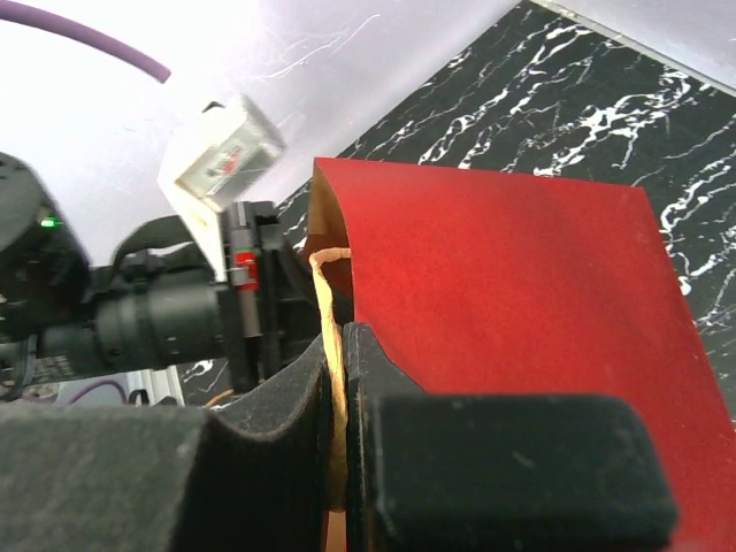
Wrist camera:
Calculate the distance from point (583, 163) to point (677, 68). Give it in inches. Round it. 6 inches
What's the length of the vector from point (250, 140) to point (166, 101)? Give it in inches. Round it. Close to 18 inches.
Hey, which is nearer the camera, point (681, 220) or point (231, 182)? Closer: point (231, 182)
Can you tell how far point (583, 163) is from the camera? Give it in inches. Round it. It's 19 inches away.
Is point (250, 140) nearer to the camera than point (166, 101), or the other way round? Should be point (250, 140).
